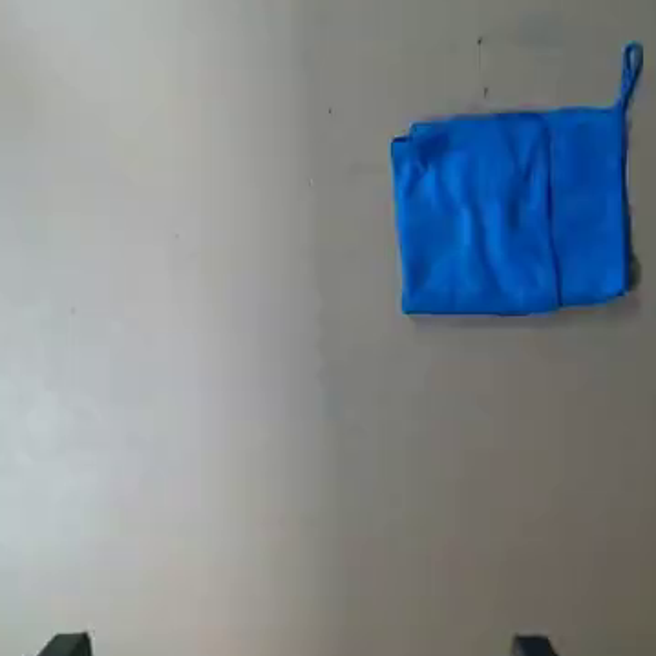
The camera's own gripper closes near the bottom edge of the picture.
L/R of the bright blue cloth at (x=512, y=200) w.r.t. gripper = right
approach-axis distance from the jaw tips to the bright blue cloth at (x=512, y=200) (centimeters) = 39.5
